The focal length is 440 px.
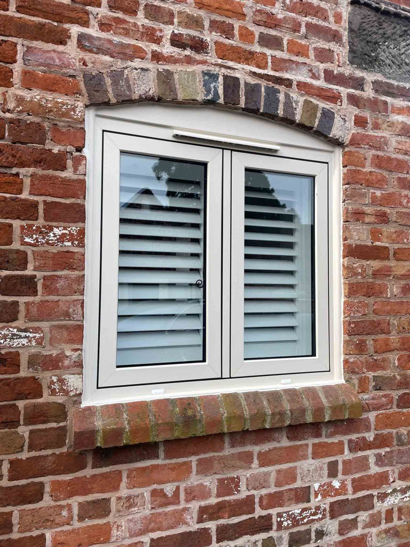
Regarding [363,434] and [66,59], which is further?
[363,434]

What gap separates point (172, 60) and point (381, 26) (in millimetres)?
1410

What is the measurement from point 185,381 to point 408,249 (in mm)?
1565

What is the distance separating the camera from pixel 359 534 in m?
2.45

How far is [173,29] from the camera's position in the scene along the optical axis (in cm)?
218

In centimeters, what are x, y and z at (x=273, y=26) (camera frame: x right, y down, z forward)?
(37, -134, 238)

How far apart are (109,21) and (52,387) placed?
5.60 feet

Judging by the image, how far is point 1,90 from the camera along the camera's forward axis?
189cm

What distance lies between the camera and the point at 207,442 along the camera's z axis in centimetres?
217

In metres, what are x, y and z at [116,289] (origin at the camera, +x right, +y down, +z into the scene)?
(-0.42, 0.08, 2.10)

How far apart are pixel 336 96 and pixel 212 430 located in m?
1.94

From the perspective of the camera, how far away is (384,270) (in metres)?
2.58

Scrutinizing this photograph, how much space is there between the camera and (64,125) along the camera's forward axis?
77.8 inches

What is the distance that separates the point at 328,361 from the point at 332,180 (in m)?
1.05

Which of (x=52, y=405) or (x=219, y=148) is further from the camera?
(x=219, y=148)

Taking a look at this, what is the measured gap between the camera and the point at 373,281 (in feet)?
8.38

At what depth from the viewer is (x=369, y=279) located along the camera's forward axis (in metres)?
2.54

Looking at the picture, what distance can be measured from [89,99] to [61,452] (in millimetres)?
1588

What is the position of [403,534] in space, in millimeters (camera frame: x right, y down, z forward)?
(1164, 1529, 2562)

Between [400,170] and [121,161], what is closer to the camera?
[121,161]

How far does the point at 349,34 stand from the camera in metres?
2.57
